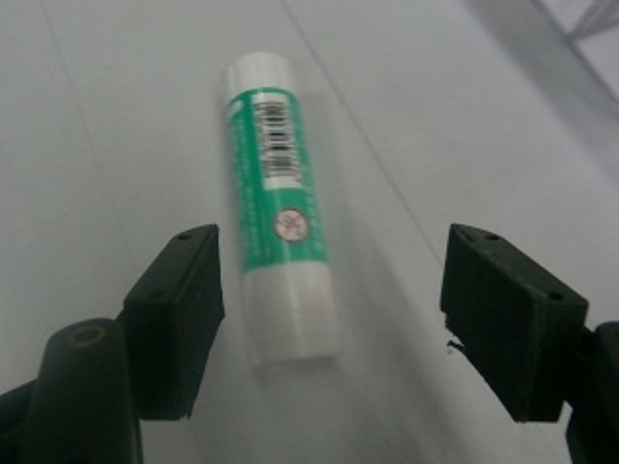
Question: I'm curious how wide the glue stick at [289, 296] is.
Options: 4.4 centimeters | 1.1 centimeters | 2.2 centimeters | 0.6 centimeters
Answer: 2.2 centimeters

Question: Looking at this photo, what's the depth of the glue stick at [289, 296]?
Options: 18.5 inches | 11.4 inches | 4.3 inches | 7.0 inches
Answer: 4.3 inches

